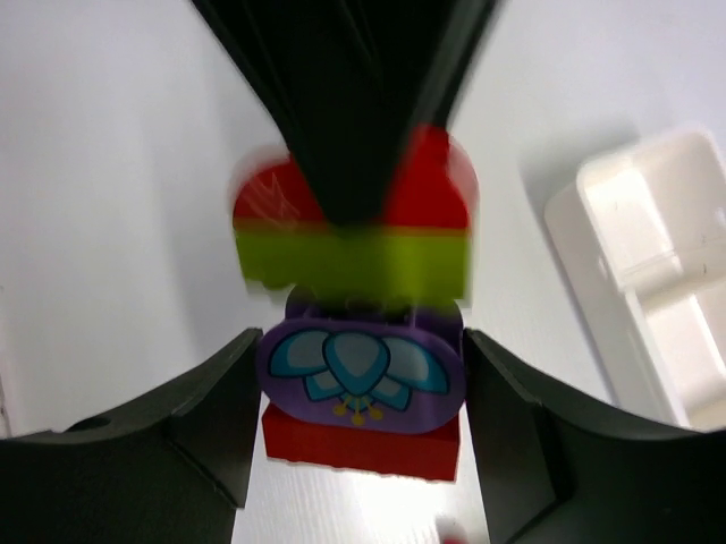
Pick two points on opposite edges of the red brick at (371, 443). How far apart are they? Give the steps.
Actual span ≈ 5.9 cm
Edges: (264, 438), (458, 448)
Apparent span = √((458 - 264)² + (448 - 438)²) = 194 px
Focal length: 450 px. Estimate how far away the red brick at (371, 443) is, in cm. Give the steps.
Depth = focal length × actual span / apparent span = 450 × 5.9 / 194 = 13.7 cm
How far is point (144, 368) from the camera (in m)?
0.28
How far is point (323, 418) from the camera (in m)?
0.13
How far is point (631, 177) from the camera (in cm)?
32.6
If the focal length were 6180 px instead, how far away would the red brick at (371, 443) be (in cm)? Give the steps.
Depth = focal length × actual span / apparent span = 6180 × 5.9 / 194 = 187.9 cm
